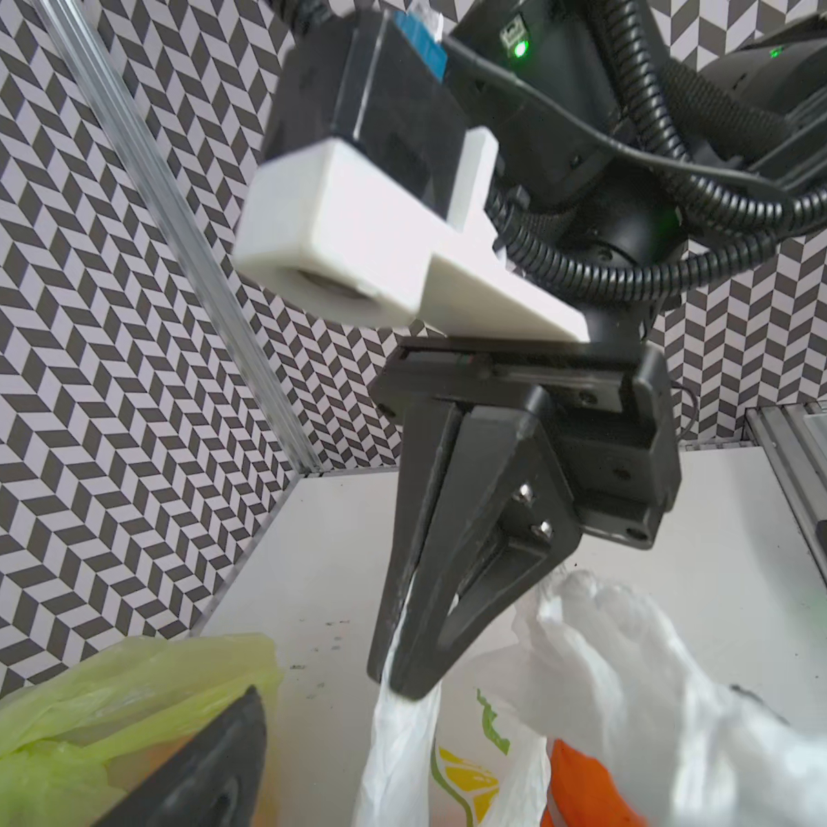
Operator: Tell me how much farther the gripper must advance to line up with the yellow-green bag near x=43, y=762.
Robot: 10.5 centimeters or so.
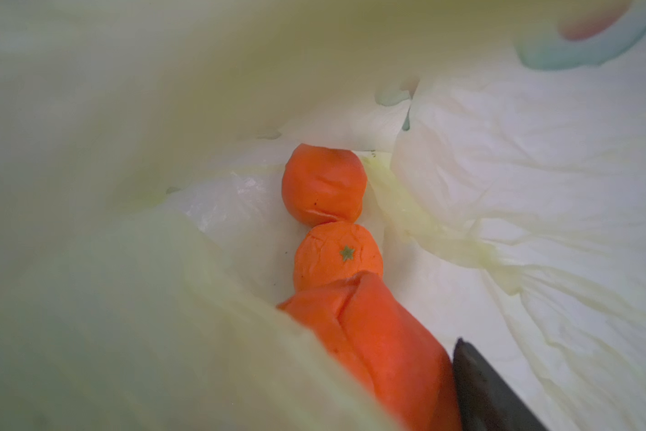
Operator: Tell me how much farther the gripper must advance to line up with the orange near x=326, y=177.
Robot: 12.7 centimeters or so.
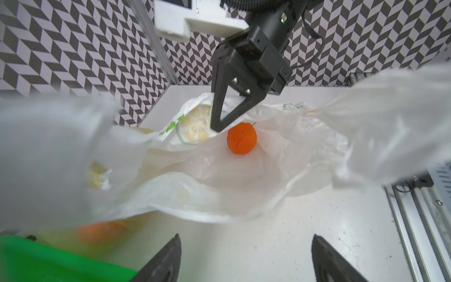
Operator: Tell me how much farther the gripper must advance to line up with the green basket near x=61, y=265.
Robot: 7.3 centimeters or so.
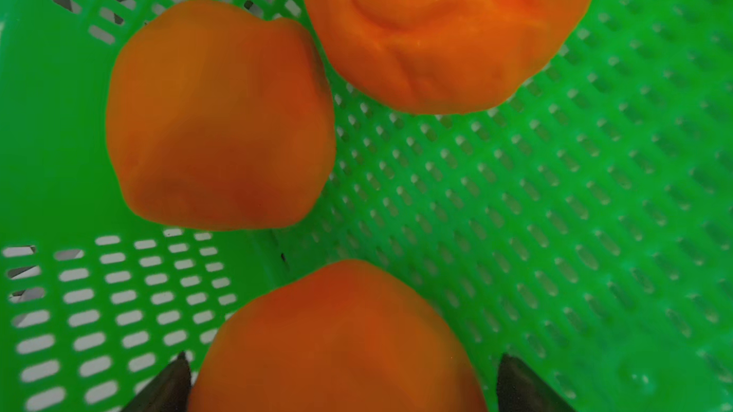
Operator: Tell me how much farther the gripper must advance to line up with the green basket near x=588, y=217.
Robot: 2.5 centimeters or so.
